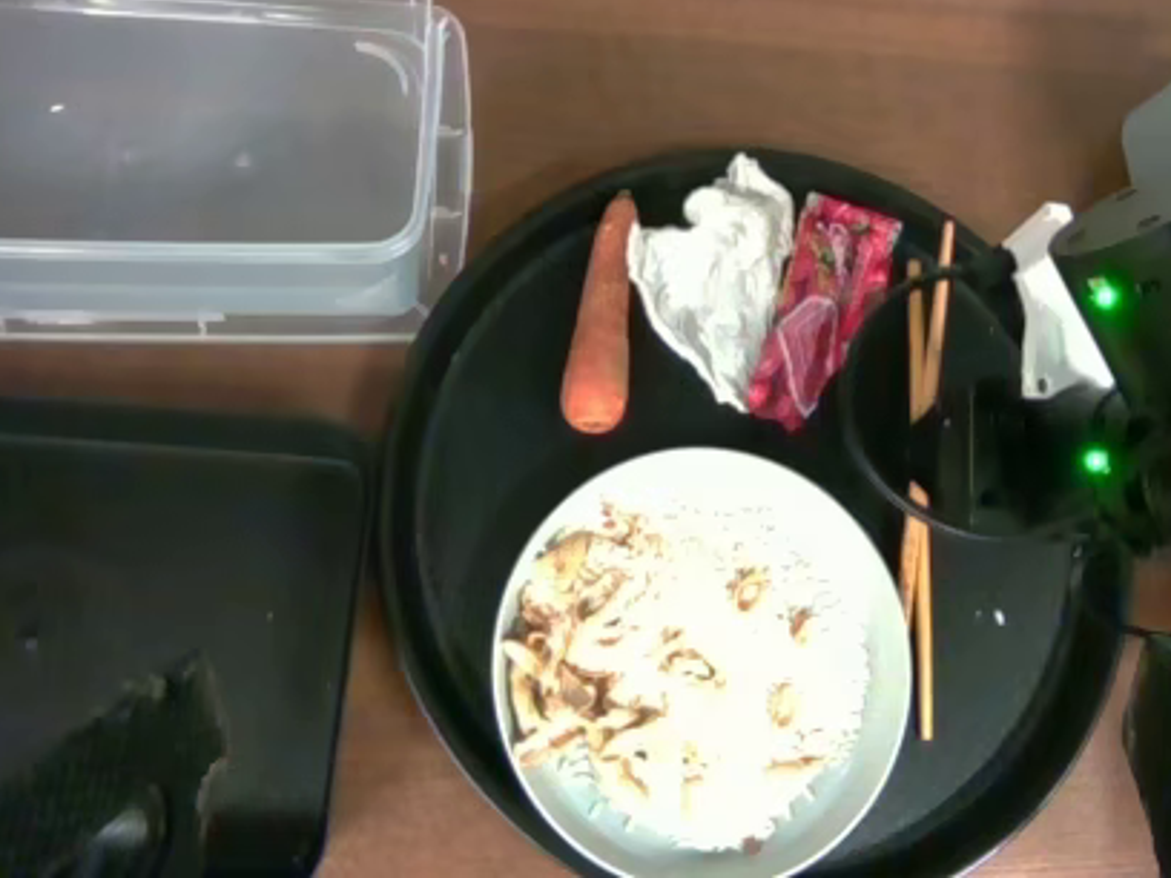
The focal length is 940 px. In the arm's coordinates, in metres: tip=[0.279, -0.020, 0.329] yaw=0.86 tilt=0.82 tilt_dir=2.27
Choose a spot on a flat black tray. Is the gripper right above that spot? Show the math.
Flat black tray: at (50, 595)
Spot straight below the gripper: (549, 695)
Gap right in the picture ≈ -0.211 m
Gap up in the picture ≈ 0.038 m
Picture right, in the arm's axes = (cos(yaw), sin(yaw)) = (cos(0.86), sin(0.86)) = (0.652, 0.758)
Picture up, in the arm's axes = (-sin(yaw), cos(yaw)) = (-0.758, 0.652)
Move = gap right × picture right + gap up × picture up = -0.211 × (0.652, 0.758) + 0.038 × (-0.758, 0.652) = (-0.166, -0.135) m
New position = tip + move = (0.279, -0.020) + (-0.166, -0.135) = (0.113, -0.155) m
Length of the move = √((-0.166)² + (-0.135)²) = 0.214 m
Lined up (within 0.02 m)? 0.214 ≥ 0.02, so no
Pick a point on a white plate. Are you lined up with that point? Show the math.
White plate: at (825, 764)
Spot straight below the gripper: (549, 695)
Gap right in the picture ≈ 0.125 m
Gap up in the picture ≈ -0.028 m
Picture right, in the arm's axes = (cos(yaw), sin(yaw)) = (cos(0.86), sin(0.86)) = (0.652, 0.758)
Picture up, in the arm's axes = (-sin(yaw), cos(yaw)) = (-0.758, 0.652)
Move = gap right × picture right + gap up × picture up = 0.125 × (0.652, 0.758) + (-0.028) × (-0.758, 0.652) = (0.103, 0.076) m
New position = tip + move = (0.279, -0.020) + (0.103, 0.076) = (0.382, 0.056) m
Length of the move = √(0.103² + 0.076²) = 0.128 m
Lined up (within 0.02 m)? 0.128 ≥ 0.02, so no
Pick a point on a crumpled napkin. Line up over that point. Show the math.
Crumpled napkin: at (710, 276)
Spot straight below the gripper: (549, 695)
Gap right in the picture ≈ 0.070 m
Gap up in the picture ≈ 0.200 m
Picture right, in the arm's axes = (cos(yaw), sin(yaw)) = (cos(0.86), sin(0.86)) = (0.652, 0.758)
Picture up, in the arm's axes = (-sin(yaw), cos(yaw)) = (-0.758, 0.652)
Move = gap right × picture right + gap up × picture up = 0.070 × (0.652, 0.758) + 0.200 × (-0.758, 0.652) = (-0.106, 0.183) m
New position = tip + move = (0.279, -0.020) + (-0.106, 0.183) = (0.173, 0.163) m
Length of the move = √((-0.106)² + 0.183²) = 0.211 m
Lined up before the move (within 0.02 m)? 0.211 ≥ 0.02, so no
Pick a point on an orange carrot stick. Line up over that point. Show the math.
Orange carrot stick: at (598, 314)
Spot straight below the gripper: (549, 695)
Gap right in the picture ≈ 0.014 m
Gap up in the picture ≈ 0.173 m
Picture right, in the arm's axes = (cos(yaw), sin(yaw)) = (cos(0.86), sin(0.86)) = (0.652, 0.758)
Picture up, in the arm's axes = (-sin(yaw), cos(yaw)) = (-0.758, 0.652)
Move = gap right × picture right + gap up × picture up = 0.014 × (0.652, 0.758) + 0.173 × (-0.758, 0.652) = (-0.122, 0.123) m
New position = tip + move = (0.279, -0.020) + (-0.122, 0.123) = (0.157, 0.103) m
Length of the move = √((-0.122)² + 0.123²) = 0.173 m
Lined up before the move (within 0.02 m)? 0.173 ≥ 0.02, so no
